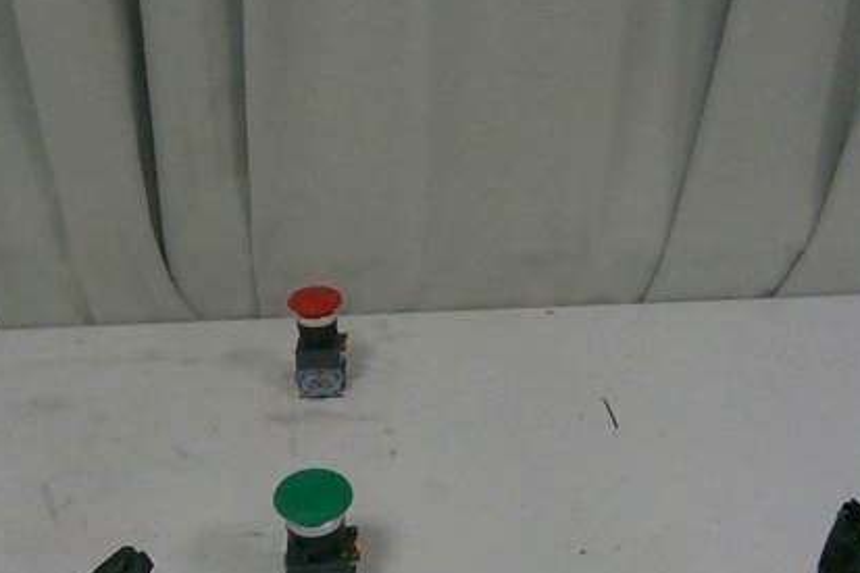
Before I do anything, I need to know how wide the green button is. [cm] Just the number.

4

whats closer to the camera the round cap at (319, 301) or the green button

green button

